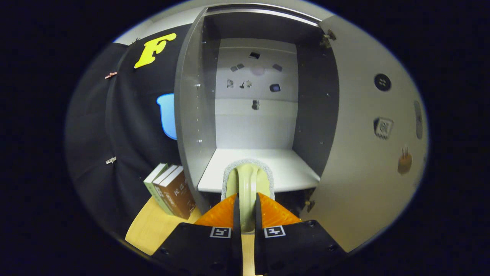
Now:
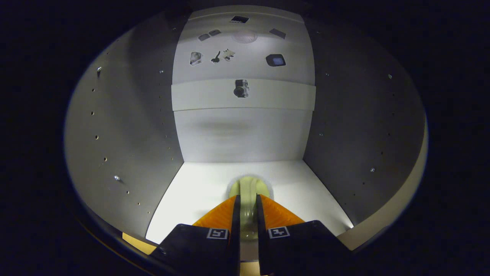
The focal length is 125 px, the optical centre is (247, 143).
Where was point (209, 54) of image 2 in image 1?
[238, 82]
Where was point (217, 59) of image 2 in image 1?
[242, 86]
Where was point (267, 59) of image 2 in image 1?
[270, 87]
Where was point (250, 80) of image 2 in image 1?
[260, 100]
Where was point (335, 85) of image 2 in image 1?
[306, 102]
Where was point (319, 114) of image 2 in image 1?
[299, 119]
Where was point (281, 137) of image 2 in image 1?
[277, 133]
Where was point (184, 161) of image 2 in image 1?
[217, 147]
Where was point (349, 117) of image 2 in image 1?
[311, 119]
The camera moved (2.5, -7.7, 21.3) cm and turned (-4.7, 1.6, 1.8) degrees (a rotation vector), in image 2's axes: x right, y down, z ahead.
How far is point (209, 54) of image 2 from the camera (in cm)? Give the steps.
In image 1: (238, 82)
Lens distortion: too large to triangulate
Depth: about 19.9 cm
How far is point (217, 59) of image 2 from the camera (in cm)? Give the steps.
In image 1: (242, 86)
Lens distortion: too large to triangulate
Depth: about 20.9 cm
